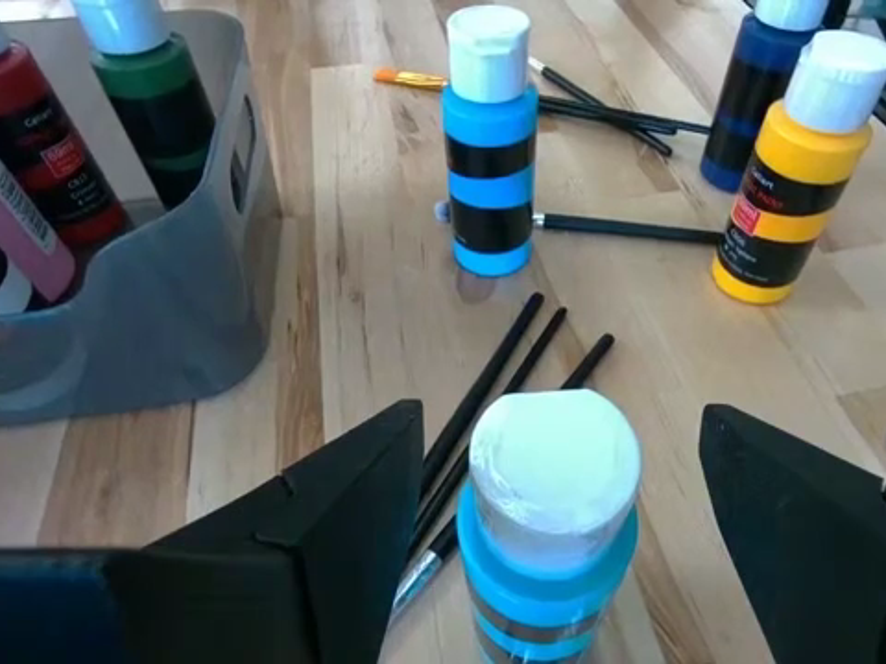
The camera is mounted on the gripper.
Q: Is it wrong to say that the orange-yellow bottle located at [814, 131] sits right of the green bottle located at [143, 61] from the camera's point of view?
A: No
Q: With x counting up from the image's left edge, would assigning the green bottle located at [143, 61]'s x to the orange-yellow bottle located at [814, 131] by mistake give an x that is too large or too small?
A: Too small
